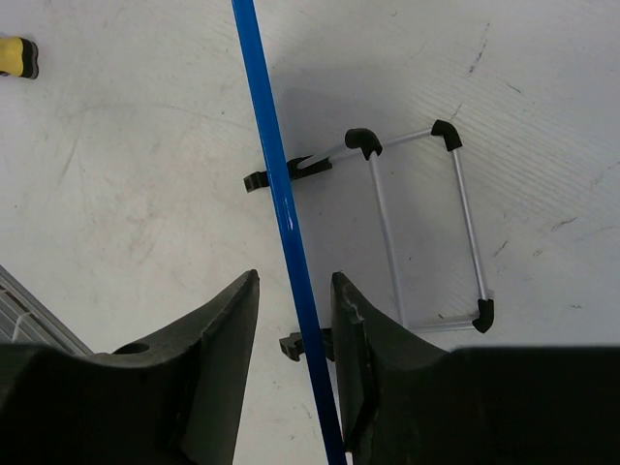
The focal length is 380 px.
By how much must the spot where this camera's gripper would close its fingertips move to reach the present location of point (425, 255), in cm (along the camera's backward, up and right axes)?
(-14.6, 0.3, 9.6)

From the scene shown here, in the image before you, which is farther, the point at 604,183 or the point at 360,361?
the point at 604,183

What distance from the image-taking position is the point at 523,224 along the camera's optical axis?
0.267 m

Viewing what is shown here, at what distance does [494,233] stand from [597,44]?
133 millimetres

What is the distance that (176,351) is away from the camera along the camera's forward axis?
0.073 meters

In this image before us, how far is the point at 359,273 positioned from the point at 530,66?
7.53 inches

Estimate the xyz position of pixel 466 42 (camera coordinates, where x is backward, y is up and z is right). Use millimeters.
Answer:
(-261, 136, 109)

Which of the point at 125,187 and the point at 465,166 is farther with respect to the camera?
the point at 125,187

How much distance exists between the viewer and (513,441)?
1.22 inches

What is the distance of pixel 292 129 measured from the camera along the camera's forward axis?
320 mm

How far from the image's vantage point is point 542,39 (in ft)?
0.804

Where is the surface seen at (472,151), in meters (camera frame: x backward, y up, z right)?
(-0.272, 0.062, 0.117)

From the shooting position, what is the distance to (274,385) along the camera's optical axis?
0.372m

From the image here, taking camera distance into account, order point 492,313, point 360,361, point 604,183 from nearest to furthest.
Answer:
point 360,361 → point 604,183 → point 492,313

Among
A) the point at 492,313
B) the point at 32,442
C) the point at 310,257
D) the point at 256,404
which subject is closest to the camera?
the point at 32,442

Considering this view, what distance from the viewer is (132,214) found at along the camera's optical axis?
40.3 centimetres

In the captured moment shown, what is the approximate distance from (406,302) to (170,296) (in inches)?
9.72

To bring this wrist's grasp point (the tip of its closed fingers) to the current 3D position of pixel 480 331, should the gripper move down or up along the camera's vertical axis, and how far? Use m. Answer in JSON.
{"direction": "down", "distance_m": 0.055}

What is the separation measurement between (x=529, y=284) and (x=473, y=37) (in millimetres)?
178

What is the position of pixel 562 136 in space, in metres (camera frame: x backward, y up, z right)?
(-0.250, 0.068, 0.168)

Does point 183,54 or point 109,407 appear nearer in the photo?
point 109,407

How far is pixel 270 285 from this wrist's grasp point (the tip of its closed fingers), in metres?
0.209

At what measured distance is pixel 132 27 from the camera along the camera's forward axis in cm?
36.1

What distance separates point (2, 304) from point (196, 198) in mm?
384

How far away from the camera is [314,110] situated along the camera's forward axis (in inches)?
12.20

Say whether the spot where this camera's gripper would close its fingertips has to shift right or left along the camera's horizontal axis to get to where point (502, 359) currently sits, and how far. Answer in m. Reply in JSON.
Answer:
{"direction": "right", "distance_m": 0.024}

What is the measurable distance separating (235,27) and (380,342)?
12.80 inches
